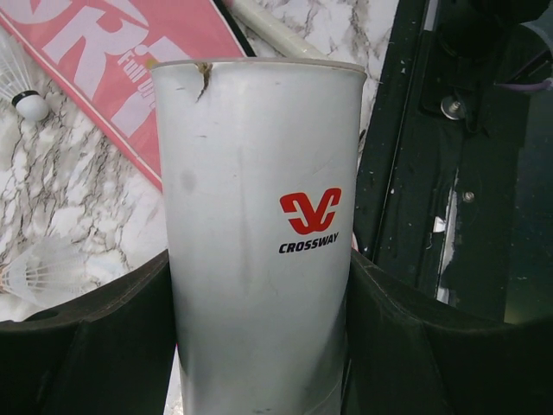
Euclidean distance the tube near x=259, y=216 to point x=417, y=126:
32 cm
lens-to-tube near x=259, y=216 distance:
9 cm
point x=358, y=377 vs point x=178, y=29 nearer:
Point x=358, y=377
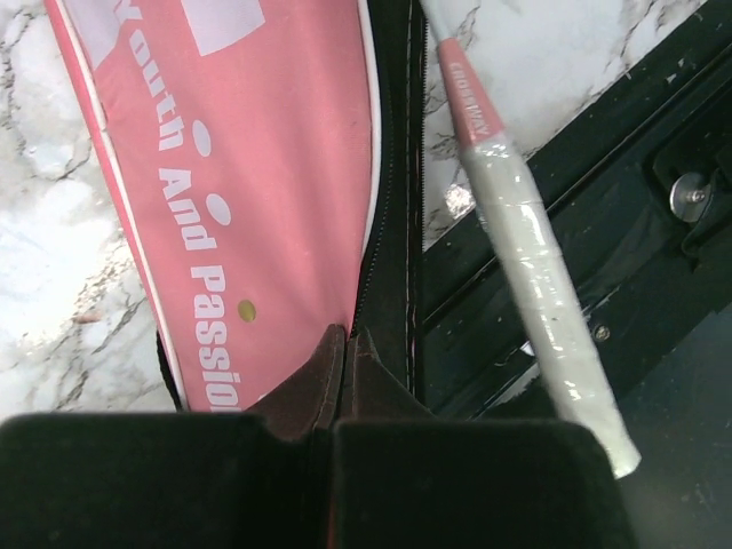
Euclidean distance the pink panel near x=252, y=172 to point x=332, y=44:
5 cm
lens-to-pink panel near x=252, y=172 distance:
15 cm
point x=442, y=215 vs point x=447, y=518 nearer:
Point x=447, y=518
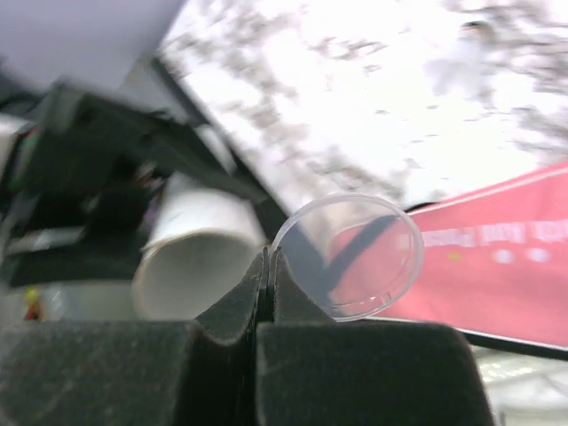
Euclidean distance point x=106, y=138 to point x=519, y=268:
31 cm
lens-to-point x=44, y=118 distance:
16 cm
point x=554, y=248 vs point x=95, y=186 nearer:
Point x=95, y=186
